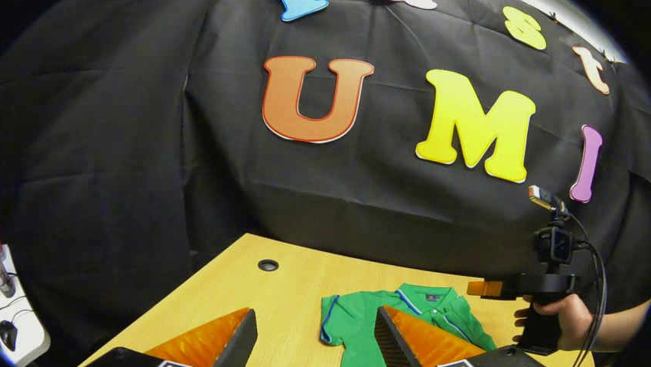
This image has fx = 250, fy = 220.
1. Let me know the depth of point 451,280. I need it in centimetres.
58.2 cm
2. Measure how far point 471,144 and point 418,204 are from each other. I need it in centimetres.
23.8 cm
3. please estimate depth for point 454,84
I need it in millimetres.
537 mm
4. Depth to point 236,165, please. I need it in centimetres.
66.7 cm
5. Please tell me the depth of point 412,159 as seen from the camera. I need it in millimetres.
594 mm
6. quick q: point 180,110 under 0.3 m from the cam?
No
